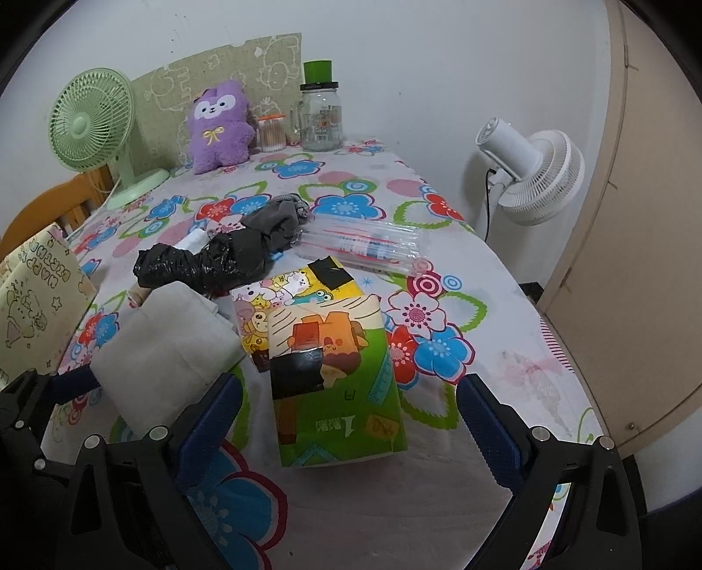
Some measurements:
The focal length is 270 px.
How far is it from point column 438, row 87 over to the green tissue pack @ column 337, row 394?
Roughly 728 millimetres.
How far does the camera sit from the green tissue pack @ column 337, row 394?
Roughly 104 millimetres from the viewpoint.
is point column 357, row 348 nearer to camera compared to point column 433, row 125
Yes
Distance from camera: which is greater, point column 258, row 259 or point column 438, row 87?
Point column 438, row 87 is more distant.
How far back from the lens is point column 173, row 183?
I'd estimate 427 millimetres.
Taking depth into account, what's the distance between point column 357, row 348 and point column 504, row 115?
About 828 millimetres, straight-line.
How far from the camera would you say point column 504, row 115 is?
About 542 millimetres.
